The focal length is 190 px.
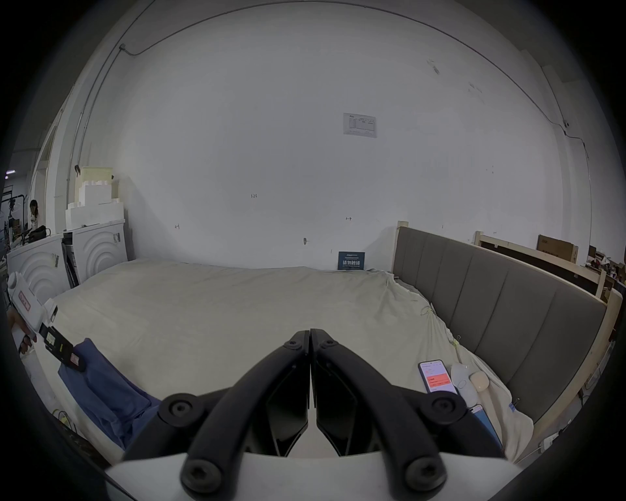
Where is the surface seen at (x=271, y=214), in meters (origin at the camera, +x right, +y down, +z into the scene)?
(-0.264, -0.232, 1.143)

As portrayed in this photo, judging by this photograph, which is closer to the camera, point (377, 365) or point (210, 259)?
point (377, 365)

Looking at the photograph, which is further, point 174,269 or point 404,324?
point 174,269

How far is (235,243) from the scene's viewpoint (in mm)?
1180

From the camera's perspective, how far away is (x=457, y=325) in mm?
459

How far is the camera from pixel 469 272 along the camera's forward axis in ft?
1.49

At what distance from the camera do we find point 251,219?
1147mm

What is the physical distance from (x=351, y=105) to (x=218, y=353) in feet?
4.79

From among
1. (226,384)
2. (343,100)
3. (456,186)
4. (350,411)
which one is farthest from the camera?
(456,186)

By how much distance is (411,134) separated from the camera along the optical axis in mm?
1003

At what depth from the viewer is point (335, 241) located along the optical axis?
1182mm

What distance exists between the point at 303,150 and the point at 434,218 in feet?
3.33

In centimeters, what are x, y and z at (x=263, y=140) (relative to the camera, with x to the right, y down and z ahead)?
(-32.1, -71.4, 103.0)

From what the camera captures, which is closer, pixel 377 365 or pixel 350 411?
pixel 350 411

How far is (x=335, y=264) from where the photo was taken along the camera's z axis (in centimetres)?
121.6

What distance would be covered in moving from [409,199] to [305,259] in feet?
2.67

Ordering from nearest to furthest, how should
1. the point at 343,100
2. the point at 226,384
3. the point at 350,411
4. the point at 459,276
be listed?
1. the point at 350,411
2. the point at 226,384
3. the point at 459,276
4. the point at 343,100

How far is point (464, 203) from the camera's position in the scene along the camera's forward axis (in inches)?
43.38

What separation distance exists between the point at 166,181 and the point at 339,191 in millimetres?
1313

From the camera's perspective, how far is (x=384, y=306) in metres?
0.69

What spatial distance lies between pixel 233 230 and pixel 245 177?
0.36m

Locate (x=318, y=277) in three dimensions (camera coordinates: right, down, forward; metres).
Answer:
(0.028, 0.146, 1.029)

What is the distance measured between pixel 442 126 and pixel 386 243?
1.04 meters
